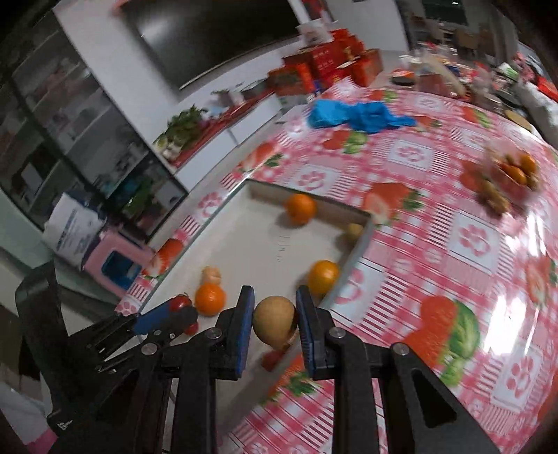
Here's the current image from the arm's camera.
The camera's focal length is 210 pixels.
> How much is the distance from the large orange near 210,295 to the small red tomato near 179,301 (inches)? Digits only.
1.9
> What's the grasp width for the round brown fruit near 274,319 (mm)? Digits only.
24
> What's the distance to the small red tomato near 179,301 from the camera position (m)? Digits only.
0.188
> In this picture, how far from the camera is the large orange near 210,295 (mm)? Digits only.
231
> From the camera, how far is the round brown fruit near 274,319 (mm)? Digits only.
102
